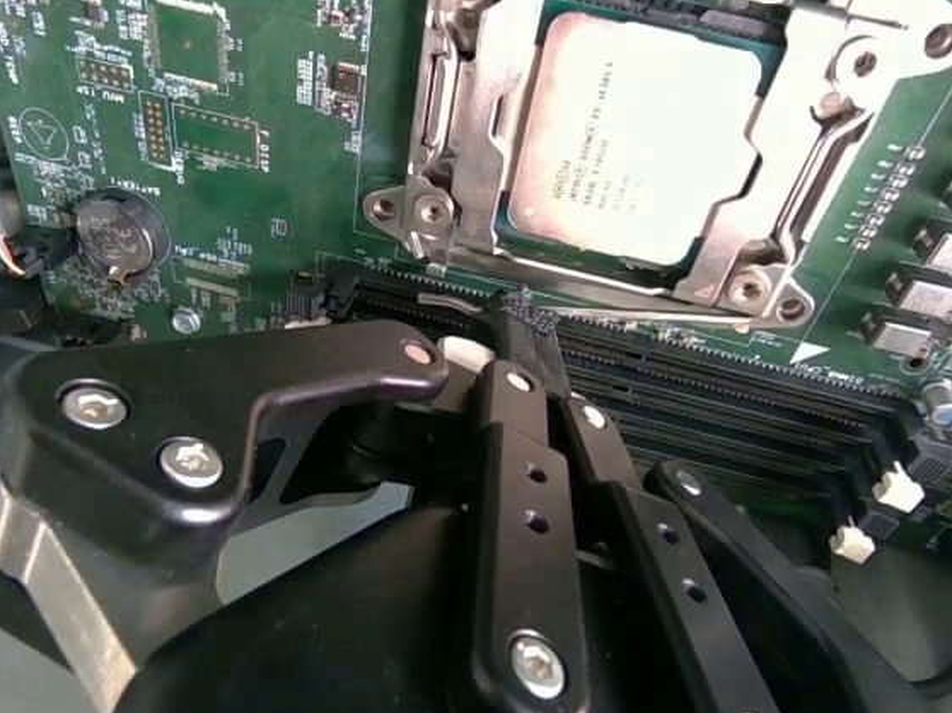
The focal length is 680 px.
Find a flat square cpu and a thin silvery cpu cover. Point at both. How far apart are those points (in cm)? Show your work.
Flat square cpu: at (650, 132), depth ≈ 12.6 cm
Thin silvery cpu cover: at (449, 123), depth ≈ 13.5 cm
Difference in the image plane ≈ 3.8 cm
Depth difference = 13.5 - 12.6 = 0.9 cm
Straight-line distance = sqrt(difference in the image plane^2 + depth difference^2) = sqrt(3.8^2 + 0.9^2) = 3.9 cm
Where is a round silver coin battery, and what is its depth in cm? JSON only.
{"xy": [113, 232], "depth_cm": 16.6}
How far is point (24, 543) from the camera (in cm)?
7.1
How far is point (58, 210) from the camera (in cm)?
17.3
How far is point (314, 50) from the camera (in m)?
0.14
